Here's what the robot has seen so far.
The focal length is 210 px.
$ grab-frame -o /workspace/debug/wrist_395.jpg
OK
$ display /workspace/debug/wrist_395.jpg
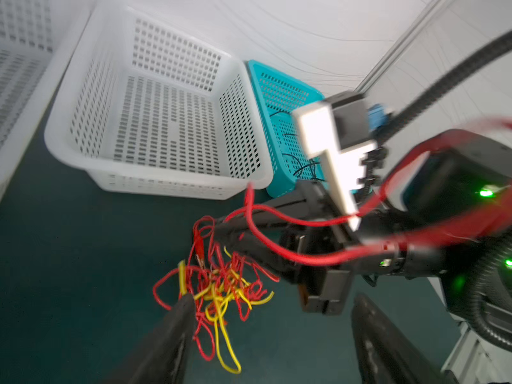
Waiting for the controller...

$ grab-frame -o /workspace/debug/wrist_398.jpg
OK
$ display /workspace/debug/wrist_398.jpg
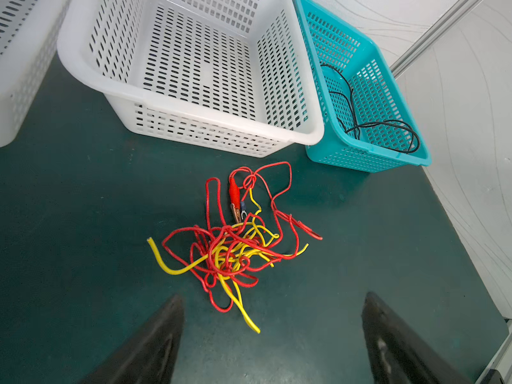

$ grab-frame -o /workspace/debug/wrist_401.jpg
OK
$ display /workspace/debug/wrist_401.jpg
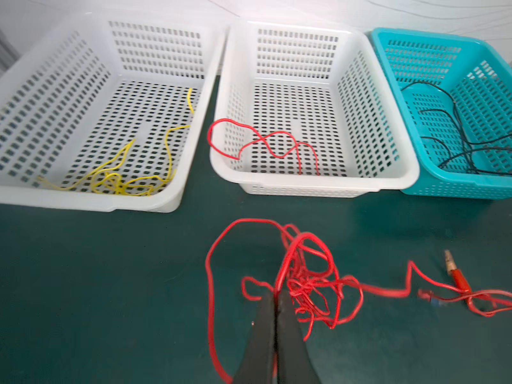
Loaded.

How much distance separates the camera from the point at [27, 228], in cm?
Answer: ~32.0 cm
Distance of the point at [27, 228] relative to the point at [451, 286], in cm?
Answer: ~59.4 cm
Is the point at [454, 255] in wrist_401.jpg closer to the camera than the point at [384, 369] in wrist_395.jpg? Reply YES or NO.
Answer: NO
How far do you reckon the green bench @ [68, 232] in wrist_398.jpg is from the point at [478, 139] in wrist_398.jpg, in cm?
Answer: ~82.2 cm
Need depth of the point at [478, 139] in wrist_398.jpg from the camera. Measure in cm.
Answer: ~50.9 cm
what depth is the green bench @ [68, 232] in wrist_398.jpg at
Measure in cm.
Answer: ~21.4 cm
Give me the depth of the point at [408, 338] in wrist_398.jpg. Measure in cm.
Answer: ~6.6 cm
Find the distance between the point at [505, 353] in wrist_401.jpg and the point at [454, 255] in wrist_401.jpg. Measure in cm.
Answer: ~11.5 cm
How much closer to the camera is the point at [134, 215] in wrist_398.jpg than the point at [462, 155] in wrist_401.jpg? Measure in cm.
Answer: 15.4 cm
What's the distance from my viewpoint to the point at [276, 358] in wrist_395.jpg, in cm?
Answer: ~30.5 cm
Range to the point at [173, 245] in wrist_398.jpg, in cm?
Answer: ~24.6 cm
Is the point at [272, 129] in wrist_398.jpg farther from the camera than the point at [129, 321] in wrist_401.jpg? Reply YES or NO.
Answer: NO
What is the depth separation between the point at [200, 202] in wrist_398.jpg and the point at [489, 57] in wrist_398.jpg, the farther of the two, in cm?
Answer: ~20.7 cm
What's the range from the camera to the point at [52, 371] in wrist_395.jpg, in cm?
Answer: ~21.9 cm
